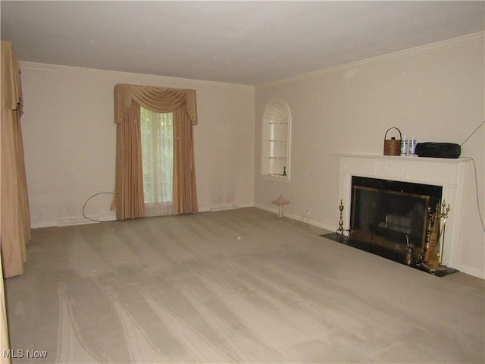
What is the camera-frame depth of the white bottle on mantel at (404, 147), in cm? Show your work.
Edge pixels: (404, 135), (403, 156)
Physical size across the line of sight ≈ 26.4 cm
Size in pixels = √((404 - 403)² + (156 - 135)²) = 21 px
Focal length ≈ 340 px
Distance from the camera = focal length × physical size / size in pixels = 340 × 26.4 / 21 = 427.4 cm
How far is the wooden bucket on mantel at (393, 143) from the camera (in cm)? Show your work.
Edge pixels: (393, 126), (392, 155)
Physical size across the line of sight ≈ 37.8 cm
Size in pixels = √((393 - 392)² + (155 - 126)²) = 29 px
Distance from the camera = focal length × physical size / size in pixels = 340 × 37.8 / 29 = 443.2 cm
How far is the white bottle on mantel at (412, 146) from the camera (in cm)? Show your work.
Edge pixels: (413, 135), (410, 156)
Physical size across the line of sight ≈ 26.0 cm
Size in pixels = √((413 - 410)² + (156 - 135)²) = 21 px
Distance from the camera = focal length × physical size / size in pixels = 340 × 26.0 / 21 = 421.0 cm
